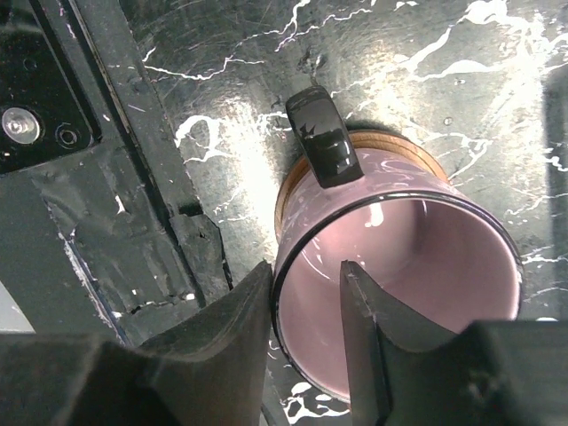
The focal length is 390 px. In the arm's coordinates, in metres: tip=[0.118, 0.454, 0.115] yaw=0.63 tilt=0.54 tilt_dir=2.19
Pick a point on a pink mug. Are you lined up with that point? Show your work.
Pink mug: at (432, 257)
Spot straight below the gripper: (306, 197)
Error right in the image ≈ 0.067 m
Error up in the image ≈ -0.020 m
Image right, in the arm's axes = (cos(yaw), sin(yaw)) = (cos(0.63), sin(0.63)) = (0.808, 0.589)
Image up, in the arm's axes = (-sin(yaw), cos(yaw)) = (-0.589, 0.808)
Move = error right × image right + error up × image up = 0.067 × (0.808, 0.589) + (-0.020) × (-0.589, 0.808) = (0.066, 0.023) m
Target = tip + move = (0.118, 0.454) + (0.066, 0.023) = (0.184, 0.477) m
Length of the move = √(0.066² + 0.023²) = 0.070 m
Lined up (within 0.02 m)? 0.070 ≥ 0.02, so no
